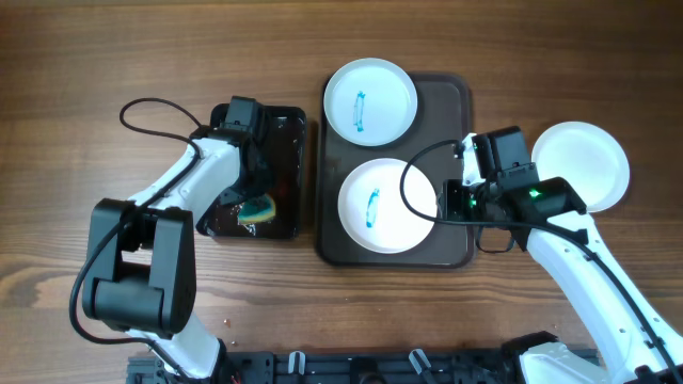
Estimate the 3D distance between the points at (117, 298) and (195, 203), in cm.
12.3
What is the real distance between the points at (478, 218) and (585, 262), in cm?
21.3
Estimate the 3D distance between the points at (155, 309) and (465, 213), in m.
0.45
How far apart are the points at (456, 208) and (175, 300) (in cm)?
42.1
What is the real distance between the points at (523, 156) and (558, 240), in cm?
13.3
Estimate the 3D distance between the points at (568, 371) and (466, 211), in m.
0.24
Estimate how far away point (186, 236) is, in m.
0.46
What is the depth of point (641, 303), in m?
0.46
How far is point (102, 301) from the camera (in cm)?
46.7
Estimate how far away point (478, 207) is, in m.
0.68
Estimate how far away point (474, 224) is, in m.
0.72
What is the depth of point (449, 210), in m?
0.71
